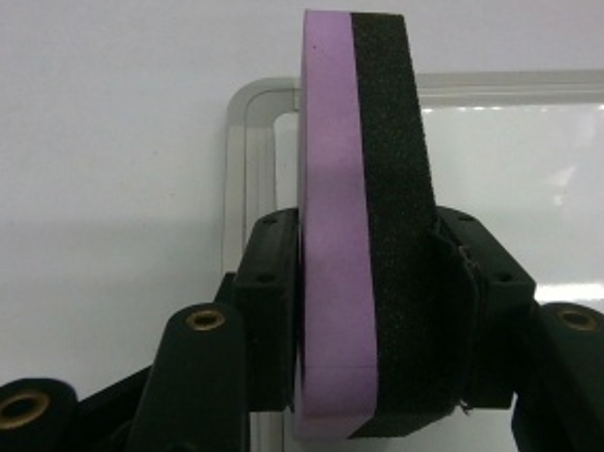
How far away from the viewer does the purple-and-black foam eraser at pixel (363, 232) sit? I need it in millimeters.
Its depth is about 81 mm.

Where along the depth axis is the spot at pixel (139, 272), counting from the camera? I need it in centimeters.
About 15.3 cm.

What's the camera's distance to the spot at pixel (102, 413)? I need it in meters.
Depth: 0.063 m.

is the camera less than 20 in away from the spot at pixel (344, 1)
Yes.

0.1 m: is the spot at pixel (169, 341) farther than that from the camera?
No.

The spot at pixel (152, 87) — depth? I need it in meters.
Around 0.195 m.

